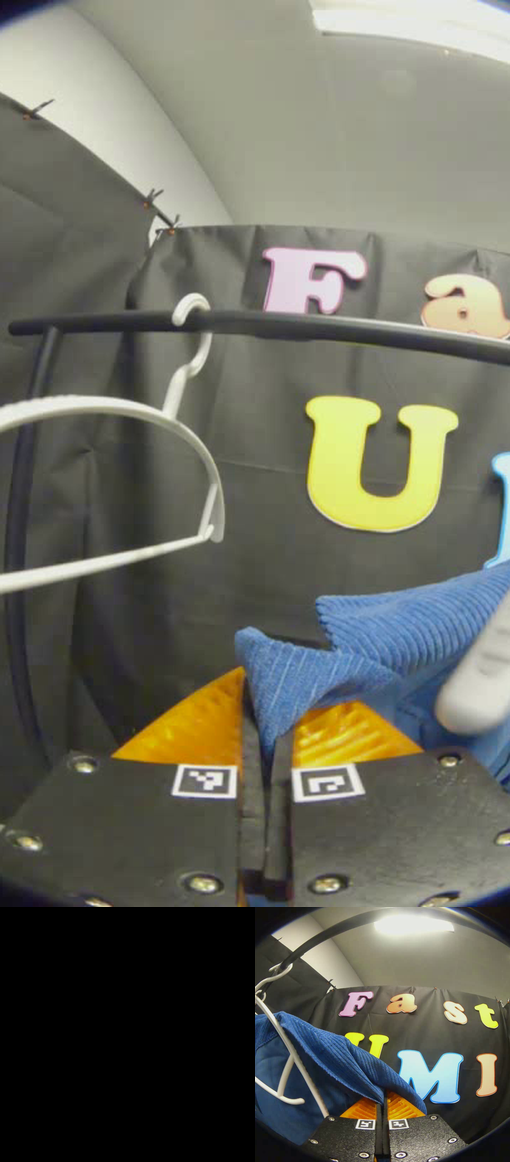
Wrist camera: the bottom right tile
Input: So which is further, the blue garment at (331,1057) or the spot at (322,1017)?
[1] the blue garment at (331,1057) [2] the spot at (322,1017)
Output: 2
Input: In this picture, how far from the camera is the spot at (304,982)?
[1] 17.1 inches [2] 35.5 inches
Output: 2
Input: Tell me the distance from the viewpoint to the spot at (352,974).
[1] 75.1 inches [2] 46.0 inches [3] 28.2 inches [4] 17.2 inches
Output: 1
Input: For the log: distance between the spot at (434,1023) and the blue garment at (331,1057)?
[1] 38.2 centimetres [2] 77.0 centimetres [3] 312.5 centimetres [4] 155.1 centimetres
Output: 2
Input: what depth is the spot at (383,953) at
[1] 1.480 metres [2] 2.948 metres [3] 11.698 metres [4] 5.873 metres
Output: 1
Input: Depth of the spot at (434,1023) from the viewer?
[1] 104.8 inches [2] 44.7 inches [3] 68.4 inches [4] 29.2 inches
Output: 4
